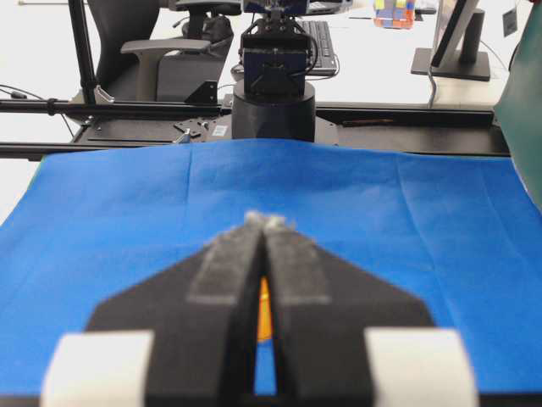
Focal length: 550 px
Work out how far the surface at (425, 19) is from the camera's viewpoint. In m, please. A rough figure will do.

The range from the camera to the surface at (425, 19) is 1.7 metres.

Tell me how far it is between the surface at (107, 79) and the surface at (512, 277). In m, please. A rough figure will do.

The estimated distance from the surface at (512, 277) to the surface at (107, 79) is 1.3 metres.

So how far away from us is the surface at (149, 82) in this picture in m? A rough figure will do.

The estimated depth of the surface at (149, 82) from the camera is 1.5 metres.

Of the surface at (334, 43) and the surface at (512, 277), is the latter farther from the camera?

No

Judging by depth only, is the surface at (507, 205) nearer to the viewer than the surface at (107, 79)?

Yes

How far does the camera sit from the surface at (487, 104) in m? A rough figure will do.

From the lens, the surface at (487, 104) is about 1.1 metres away.

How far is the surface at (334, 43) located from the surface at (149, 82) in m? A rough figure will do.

The surface at (334, 43) and the surface at (149, 82) are 0.5 metres apart.

